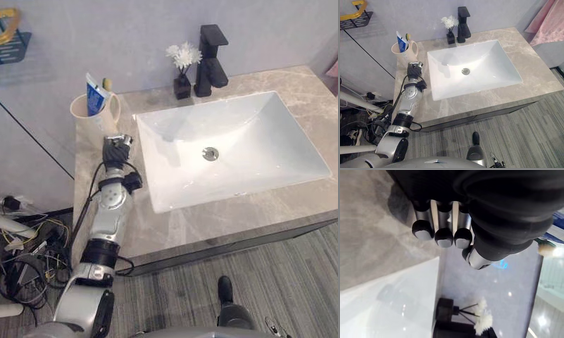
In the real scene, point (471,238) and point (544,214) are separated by 6 centimeters, point to point.
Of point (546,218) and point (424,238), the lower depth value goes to point (546,218).
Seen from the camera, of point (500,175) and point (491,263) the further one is point (491,263).
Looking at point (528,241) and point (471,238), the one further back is point (471,238).
